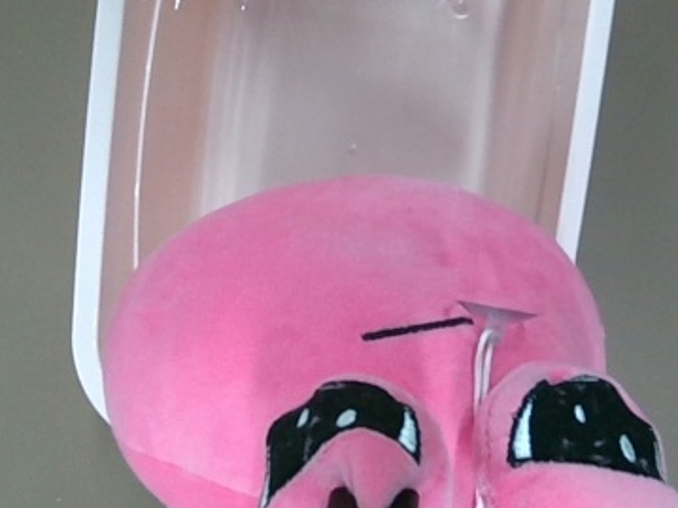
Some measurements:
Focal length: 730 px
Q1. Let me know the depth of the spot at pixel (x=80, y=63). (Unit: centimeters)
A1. 48.3 cm

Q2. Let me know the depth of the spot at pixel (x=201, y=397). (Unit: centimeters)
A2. 22.5 cm

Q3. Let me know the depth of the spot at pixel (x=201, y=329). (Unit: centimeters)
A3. 23.5 cm

